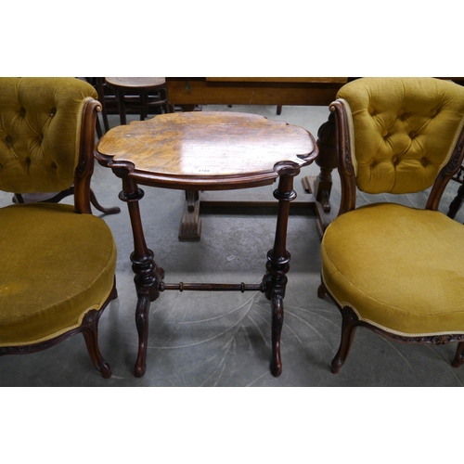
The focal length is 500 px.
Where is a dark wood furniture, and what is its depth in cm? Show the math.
Location: (207, 170)
Edges: (203, 112), (274, 374)
Size in pixels = sqrt((274 - 203)^2 + (374 - 112)^2) = 271 px
True size ≈ 78.8 cm
Distance from the camera = focal length * true size / size in pixels = 500 * 78.8 / 271 = 145.4 cm
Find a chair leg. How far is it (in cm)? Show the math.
Location: (94, 342)
Edges: (88, 312), (104, 378)
Size in pixels = sqrt((104 - 88)^2 + (378 - 312)^2) = 68 px
True size ≈ 20.6 cm
Distance from the camera = focal length * true size / size in pixels = 500 * 20.6 / 68 = 151.5 cm
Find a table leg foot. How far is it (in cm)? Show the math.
Location: (277, 333)
Edges: (276, 376), (277, 294)
Size in pixels = sqrt((277 - 276)^2 + (376 - 294)^2) = 82 px
True size ≈ 27.0 cm
Distance from the camera = focal length * true size / size in pixels = 500 * 27.0 / 82 = 164.6 cm
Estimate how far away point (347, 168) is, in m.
1.606
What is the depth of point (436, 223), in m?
1.610
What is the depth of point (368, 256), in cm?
147.1
